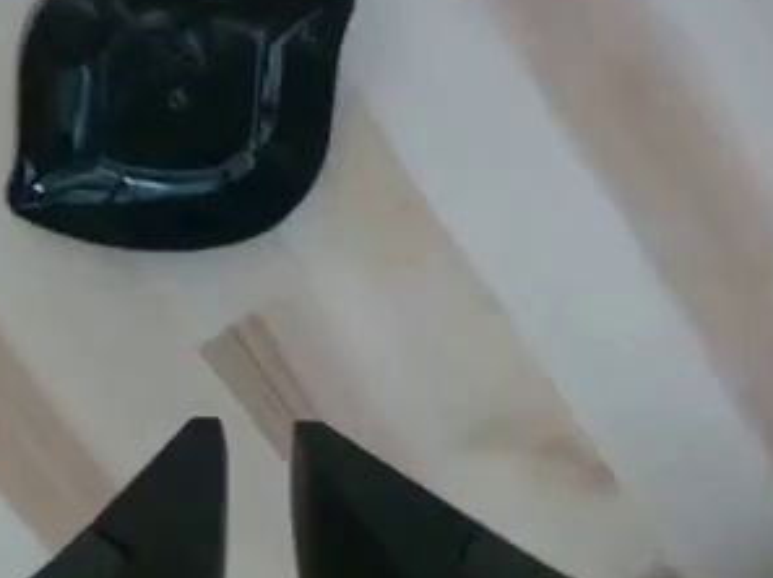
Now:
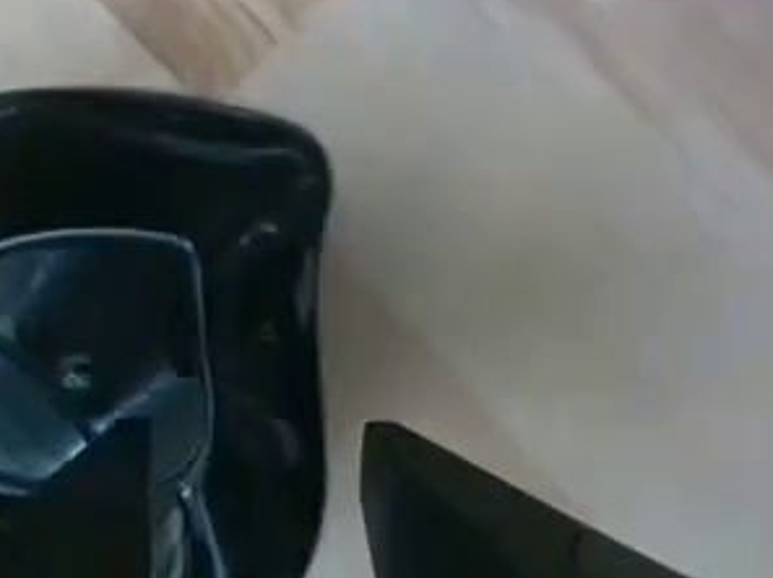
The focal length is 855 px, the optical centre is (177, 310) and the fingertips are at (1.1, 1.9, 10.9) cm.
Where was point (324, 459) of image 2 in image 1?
[319, 169]
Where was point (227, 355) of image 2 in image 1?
[270, 96]
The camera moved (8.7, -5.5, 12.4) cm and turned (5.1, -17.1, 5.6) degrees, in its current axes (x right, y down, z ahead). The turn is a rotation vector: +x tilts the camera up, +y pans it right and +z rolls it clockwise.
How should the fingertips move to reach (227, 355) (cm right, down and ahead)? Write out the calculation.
In image 1: (270, 96)
Lens distortion: small
With the camera's turn undone = (270, 96) rotated by (-5.1, 17.1, -5.6) degrees = (521, 141)
Shift in x = 521 - 227 = 294 px
Pixels from centre = 521 - 177 = 344 px
Depth = (focal length · move right - pixels from centre · move ahead) / shift = (855 · 8.7 - 344 · 12.4) / 294 = (7438.5 - 4265.6) / 294 = 3172.9 / 294 = 10.8 cm
Right of the camera = (x - centre x) · depth / focal length = (227 - 177) · 10.8 / 855 = 0.6 cm
Down from the camera = (y - centre y) · depth / focal length = (355 - 310) · 10.8 / 855 = 0.6 cm
Offset = (right, down, depth) - fingertips = (0.6, 0.6, 10.8) - (1.1, 1.9, 10.9) = (-0.5, -1.3, -0.1) cm
Would closing now pinch that exact spot? maybe
